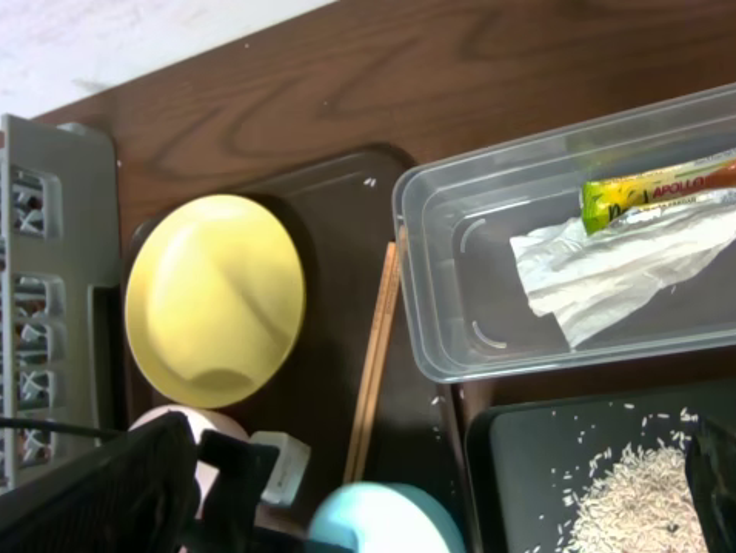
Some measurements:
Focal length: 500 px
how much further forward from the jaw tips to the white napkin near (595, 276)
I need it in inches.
9.6 in
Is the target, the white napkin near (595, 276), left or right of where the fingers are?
right
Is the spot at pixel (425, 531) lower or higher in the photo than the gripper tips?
lower
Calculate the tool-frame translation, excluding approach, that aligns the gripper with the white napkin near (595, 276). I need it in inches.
right 4.3 in / down 2.9 in
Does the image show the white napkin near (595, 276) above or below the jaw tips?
above
